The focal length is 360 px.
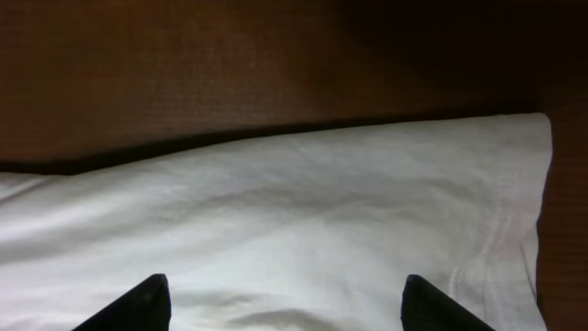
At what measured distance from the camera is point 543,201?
0.19m

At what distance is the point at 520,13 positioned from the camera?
0.547ft

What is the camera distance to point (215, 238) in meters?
0.20

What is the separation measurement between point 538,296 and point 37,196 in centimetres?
28.4

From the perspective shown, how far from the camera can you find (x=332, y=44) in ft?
0.57

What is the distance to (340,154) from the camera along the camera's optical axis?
0.18m

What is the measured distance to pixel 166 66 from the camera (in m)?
0.18

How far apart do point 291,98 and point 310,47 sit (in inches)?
1.02

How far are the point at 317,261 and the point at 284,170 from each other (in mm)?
55

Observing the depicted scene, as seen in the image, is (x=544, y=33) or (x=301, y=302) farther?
(x=301, y=302)

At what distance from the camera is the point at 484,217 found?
18.9cm

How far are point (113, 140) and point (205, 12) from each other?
0.08m

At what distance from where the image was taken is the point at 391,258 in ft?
0.65

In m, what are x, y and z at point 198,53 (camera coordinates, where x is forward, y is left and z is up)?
(0.178, 0.048, 0.055)

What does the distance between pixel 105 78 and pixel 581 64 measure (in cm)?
23.2

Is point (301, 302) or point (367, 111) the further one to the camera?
point (301, 302)

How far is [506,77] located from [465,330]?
5.79 inches

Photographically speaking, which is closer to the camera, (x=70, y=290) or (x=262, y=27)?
(x=262, y=27)

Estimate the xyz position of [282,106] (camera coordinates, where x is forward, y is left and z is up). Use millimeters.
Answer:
(182, 6, 30)

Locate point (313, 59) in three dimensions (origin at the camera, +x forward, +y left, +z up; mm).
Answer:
(176, -9, 51)

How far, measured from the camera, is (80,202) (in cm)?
19.6
